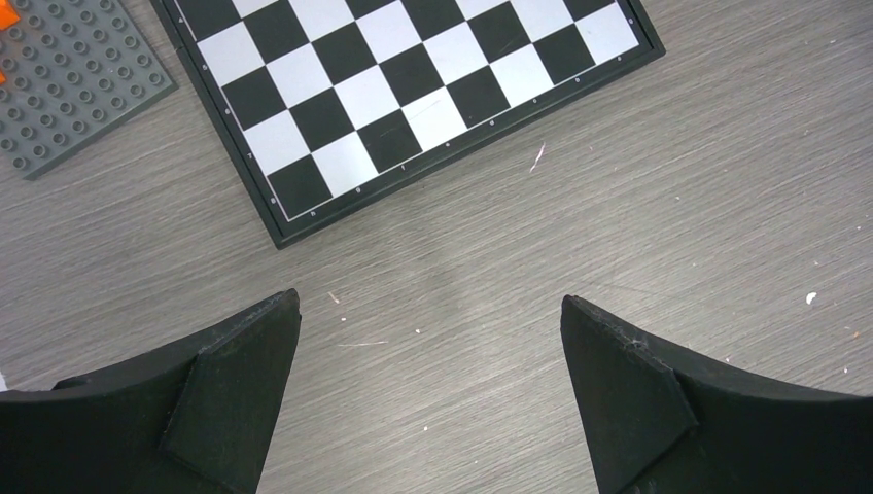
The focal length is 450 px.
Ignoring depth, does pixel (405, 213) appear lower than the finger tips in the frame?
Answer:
No.
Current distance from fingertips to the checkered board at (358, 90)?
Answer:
21.7 cm.
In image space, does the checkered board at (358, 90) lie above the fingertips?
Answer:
Yes.
